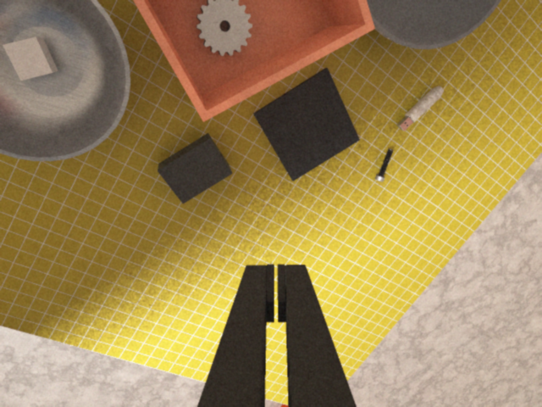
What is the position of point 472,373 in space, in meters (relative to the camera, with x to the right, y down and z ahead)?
(1.119, 0.945, 2.075)

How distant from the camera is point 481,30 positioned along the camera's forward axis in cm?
35.0

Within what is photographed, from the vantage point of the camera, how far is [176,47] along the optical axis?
29.8 cm

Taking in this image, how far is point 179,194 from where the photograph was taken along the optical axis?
330 mm

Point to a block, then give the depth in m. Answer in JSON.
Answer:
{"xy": [195, 169], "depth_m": 0.324}

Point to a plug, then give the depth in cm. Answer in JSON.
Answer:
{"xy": [420, 108], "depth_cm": 35.7}

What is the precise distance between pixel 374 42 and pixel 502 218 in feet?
5.343

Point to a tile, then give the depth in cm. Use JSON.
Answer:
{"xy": [307, 125], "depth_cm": 34.7}

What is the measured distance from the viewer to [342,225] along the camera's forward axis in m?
0.406

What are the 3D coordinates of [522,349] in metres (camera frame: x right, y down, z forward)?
(1.403, 0.817, 2.084)

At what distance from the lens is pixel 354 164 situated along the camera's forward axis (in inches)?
14.91

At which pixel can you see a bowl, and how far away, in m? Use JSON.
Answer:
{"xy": [68, 93], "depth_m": 0.294}

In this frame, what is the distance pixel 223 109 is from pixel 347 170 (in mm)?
167

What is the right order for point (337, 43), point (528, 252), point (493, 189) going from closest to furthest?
point (337, 43) < point (493, 189) < point (528, 252)

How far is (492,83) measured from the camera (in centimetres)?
37.5

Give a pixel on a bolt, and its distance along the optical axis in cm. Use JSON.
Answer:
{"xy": [384, 165], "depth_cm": 37.9}

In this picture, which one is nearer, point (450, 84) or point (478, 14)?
point (478, 14)

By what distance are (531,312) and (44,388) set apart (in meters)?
2.336

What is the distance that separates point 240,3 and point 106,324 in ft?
1.103

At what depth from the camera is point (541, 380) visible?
7.397 ft

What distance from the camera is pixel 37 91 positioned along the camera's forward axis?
28.9 cm

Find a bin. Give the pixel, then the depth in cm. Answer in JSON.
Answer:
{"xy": [266, 52], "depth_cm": 31.5}

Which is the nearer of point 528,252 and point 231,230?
point 231,230
